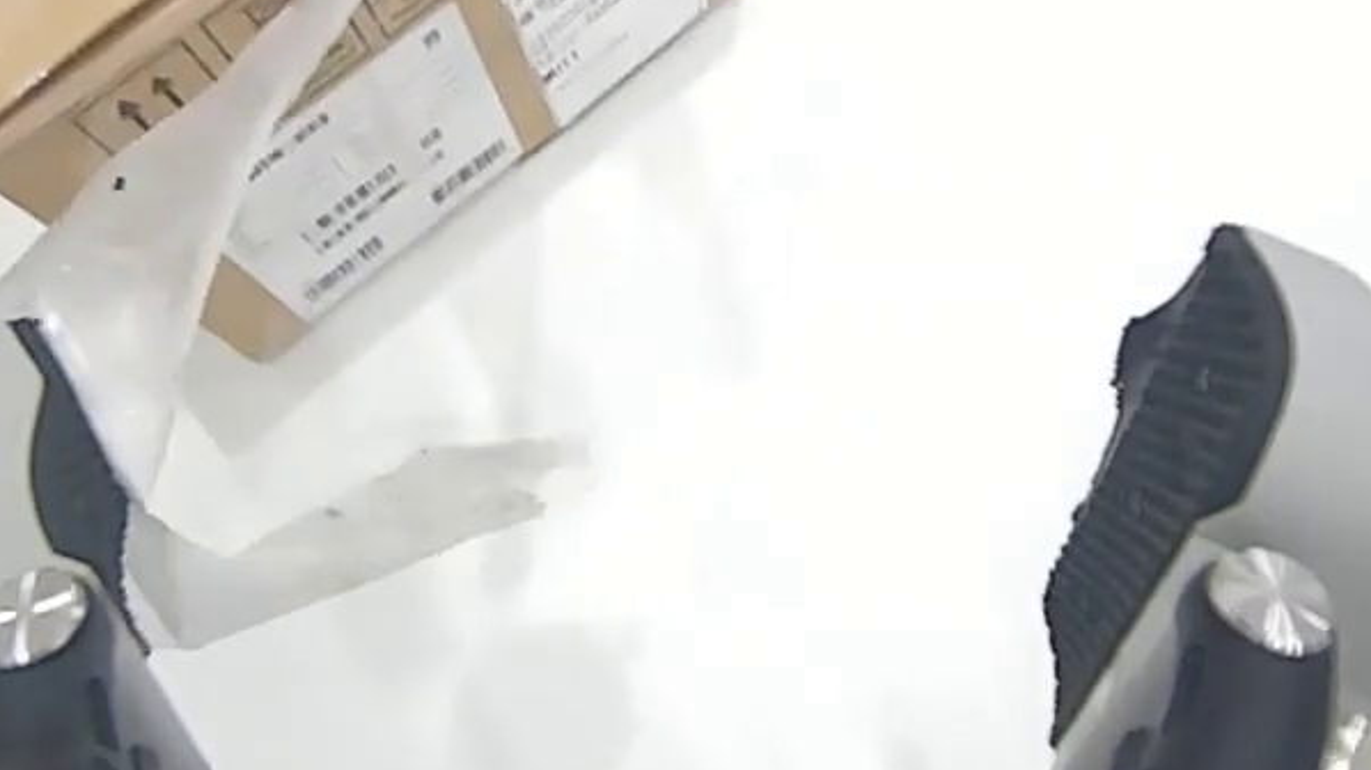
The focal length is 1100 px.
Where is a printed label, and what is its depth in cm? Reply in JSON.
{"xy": [404, 145], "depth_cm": 36.7}
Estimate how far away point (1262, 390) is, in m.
0.08
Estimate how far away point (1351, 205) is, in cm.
36.4
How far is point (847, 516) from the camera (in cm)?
35.0
